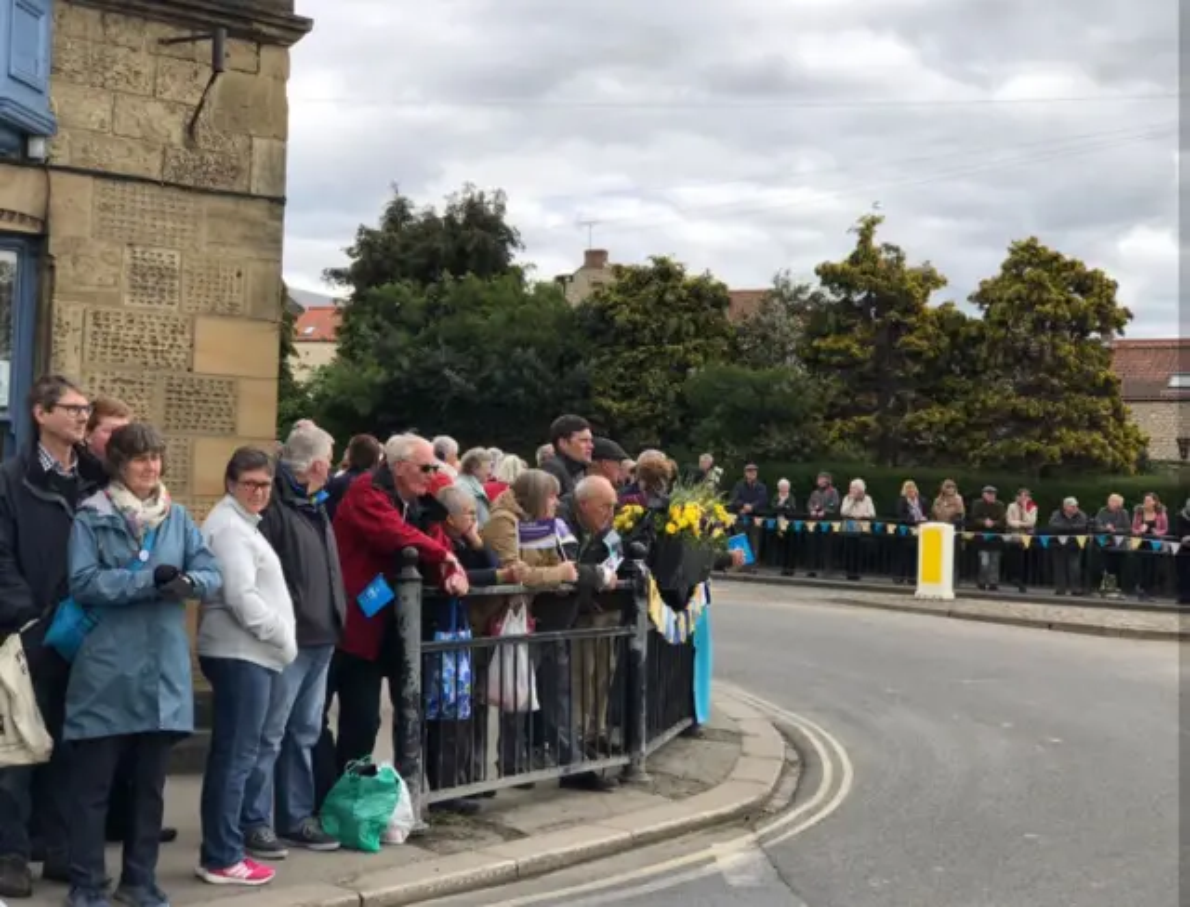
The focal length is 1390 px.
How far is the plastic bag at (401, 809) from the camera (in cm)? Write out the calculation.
Edge pixels: (402, 777), (386, 844)
Actual size ≈ 33.1 cm
Size in pixels = √((402 - 386)² + (844 - 777)²) = 69 px
Distance from the camera = focal length · actual size / size in pixels = 1390 · 33.1 / 69 = 666.8 cm
